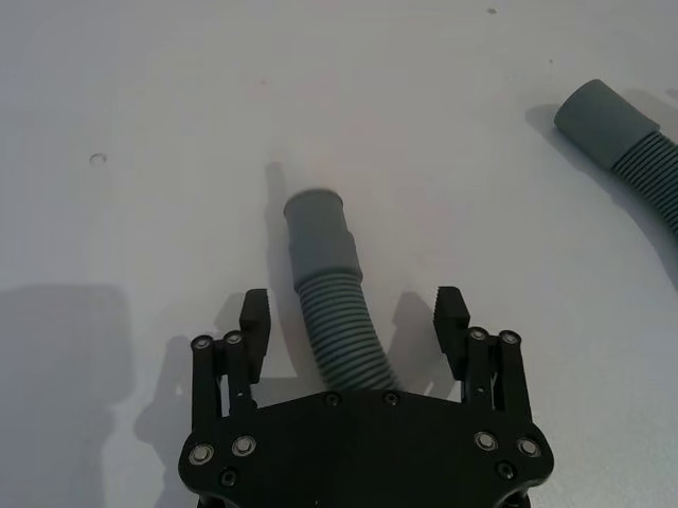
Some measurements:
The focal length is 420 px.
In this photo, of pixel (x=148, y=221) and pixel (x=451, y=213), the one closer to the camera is pixel (x=148, y=221).
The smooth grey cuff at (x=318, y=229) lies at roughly 0.153 meters from the camera.
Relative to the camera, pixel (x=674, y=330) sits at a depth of 0.172 meters.
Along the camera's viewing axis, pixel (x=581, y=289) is 0.173 meters out.
